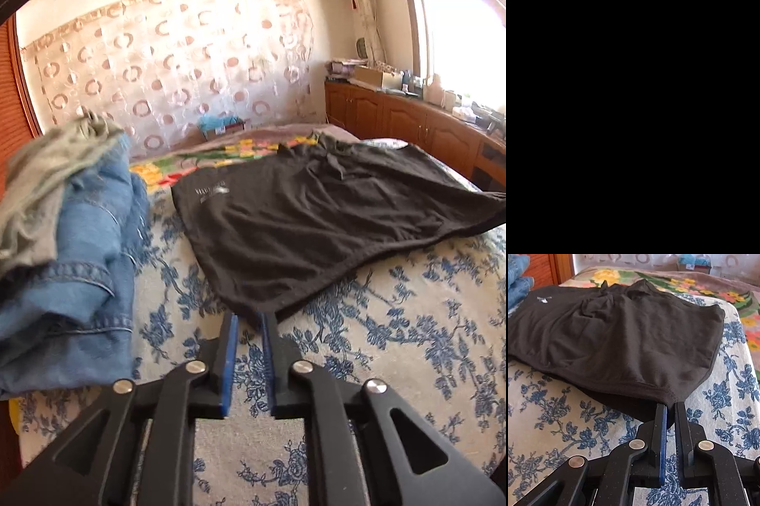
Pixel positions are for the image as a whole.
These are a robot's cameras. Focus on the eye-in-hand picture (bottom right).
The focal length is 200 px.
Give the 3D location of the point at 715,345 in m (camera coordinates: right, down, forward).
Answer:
(0.103, -0.043, 0.231)

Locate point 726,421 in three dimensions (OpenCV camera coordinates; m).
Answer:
(0.086, 0.042, 0.168)

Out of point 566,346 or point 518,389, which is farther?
point 566,346

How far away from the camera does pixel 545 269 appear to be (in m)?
1.110

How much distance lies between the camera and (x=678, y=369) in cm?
21.0

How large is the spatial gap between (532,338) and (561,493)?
273 mm

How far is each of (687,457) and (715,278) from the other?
4.288 feet

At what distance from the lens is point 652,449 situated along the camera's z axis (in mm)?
81

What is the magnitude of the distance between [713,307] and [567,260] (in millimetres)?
2286

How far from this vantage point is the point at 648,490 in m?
0.136

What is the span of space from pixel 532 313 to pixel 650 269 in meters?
1.868

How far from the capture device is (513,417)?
0.624ft

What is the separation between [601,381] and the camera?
0.671ft

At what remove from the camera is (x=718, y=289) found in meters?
1.026

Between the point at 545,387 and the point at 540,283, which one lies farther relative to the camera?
the point at 540,283

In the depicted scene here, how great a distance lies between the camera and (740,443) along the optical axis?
0.495 ft

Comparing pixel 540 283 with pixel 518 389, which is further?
pixel 540 283
